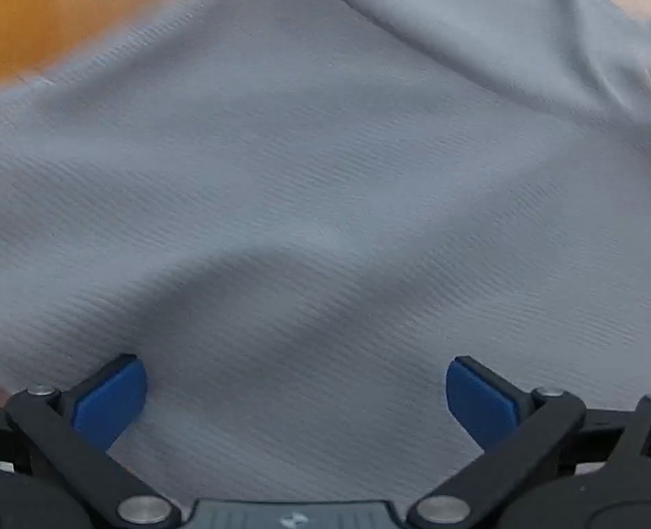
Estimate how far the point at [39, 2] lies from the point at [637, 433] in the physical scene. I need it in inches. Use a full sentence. The distance of the point at [637, 433] from the point at [39, 2] is about 14.8 inches.
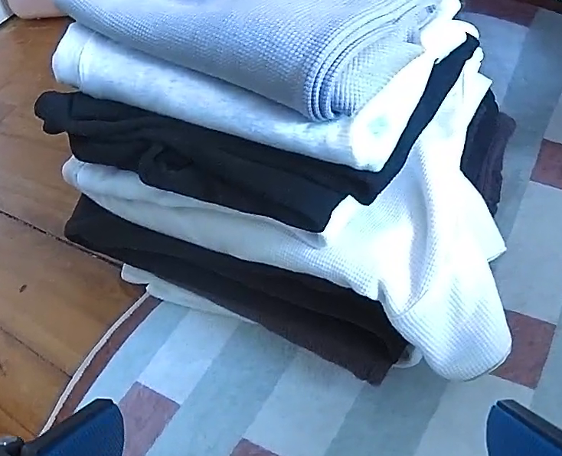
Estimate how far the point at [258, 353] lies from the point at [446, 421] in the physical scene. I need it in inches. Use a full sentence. The distance of the point at [446, 421] from the point at [258, 353] is about 7.5 inches.
